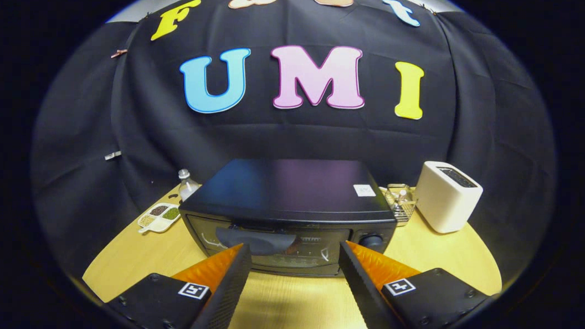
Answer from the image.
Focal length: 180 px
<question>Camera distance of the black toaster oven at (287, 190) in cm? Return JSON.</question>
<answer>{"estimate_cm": 28.5}</answer>
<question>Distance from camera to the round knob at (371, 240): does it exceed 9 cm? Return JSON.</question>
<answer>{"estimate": true}</answer>
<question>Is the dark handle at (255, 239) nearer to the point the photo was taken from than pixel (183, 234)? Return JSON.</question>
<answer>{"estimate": true}</answer>
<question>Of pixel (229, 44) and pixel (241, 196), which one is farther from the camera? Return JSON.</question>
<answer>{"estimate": "pixel (229, 44)"}</answer>
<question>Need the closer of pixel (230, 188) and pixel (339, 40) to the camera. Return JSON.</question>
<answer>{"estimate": "pixel (230, 188)"}</answer>
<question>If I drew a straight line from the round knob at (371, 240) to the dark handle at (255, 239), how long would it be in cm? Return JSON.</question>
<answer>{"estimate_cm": 15.4}</answer>
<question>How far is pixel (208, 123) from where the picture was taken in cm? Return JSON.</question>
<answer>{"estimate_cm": 71.1}</answer>
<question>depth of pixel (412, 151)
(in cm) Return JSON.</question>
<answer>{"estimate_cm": 72.3}</answer>
